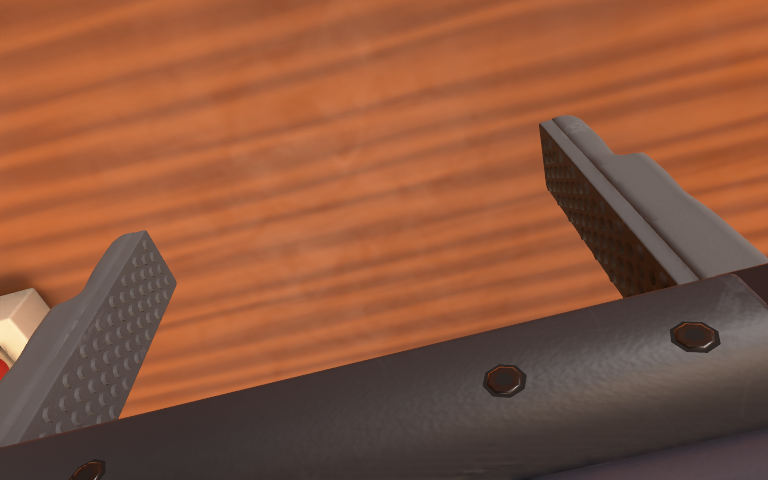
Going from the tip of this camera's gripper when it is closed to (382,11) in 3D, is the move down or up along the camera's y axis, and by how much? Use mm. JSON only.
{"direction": "up", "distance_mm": 117}

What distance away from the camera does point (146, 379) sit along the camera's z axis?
1.443ft

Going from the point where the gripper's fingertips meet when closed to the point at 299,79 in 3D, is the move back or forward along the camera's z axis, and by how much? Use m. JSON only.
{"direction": "forward", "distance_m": 0.167}

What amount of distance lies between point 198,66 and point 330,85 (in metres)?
0.075

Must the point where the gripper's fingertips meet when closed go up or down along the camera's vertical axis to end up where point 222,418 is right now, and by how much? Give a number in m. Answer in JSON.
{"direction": "down", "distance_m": 0.031}

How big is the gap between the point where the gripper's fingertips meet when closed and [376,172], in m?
0.204

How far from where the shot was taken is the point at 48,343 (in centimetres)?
11.7

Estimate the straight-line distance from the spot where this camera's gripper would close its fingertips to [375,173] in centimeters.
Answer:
20.4

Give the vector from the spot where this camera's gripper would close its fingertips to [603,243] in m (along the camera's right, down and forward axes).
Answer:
(0.056, 0.010, -0.042)

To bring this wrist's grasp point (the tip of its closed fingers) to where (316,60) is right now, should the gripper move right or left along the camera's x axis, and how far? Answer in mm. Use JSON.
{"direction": "left", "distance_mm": 28}

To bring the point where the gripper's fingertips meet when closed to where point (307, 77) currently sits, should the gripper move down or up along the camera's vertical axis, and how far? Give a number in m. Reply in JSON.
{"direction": "up", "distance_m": 0.086}

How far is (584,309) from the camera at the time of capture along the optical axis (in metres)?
0.067

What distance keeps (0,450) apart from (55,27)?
0.296 meters

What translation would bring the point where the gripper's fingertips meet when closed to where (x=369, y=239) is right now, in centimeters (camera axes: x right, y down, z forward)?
(0.1, 0.9, 22.8)

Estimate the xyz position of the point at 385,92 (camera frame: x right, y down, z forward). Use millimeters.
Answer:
(1, -88, 329)

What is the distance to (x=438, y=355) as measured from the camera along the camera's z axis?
0.067 meters

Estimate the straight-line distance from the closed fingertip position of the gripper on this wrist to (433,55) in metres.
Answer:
0.195

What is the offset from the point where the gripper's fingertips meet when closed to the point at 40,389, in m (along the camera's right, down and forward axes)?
(-0.055, 0.038, -0.050)

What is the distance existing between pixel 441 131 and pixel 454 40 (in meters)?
0.055

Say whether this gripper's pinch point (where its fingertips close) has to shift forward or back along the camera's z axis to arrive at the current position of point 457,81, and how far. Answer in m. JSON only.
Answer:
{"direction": "forward", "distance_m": 0.173}
